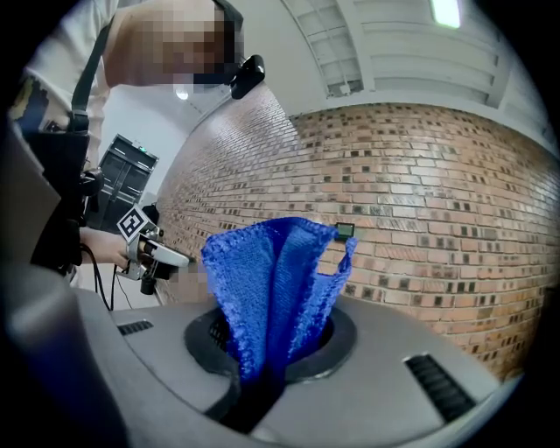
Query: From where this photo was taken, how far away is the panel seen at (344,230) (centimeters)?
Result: about 58.6 centimeters
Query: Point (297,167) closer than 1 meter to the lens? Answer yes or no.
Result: yes
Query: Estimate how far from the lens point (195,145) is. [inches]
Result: about 96.3 inches
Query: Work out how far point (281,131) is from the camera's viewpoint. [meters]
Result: about 1.048 meters
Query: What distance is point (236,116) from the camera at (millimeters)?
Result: about 1762 millimeters
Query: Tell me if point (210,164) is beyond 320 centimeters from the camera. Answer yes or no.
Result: no
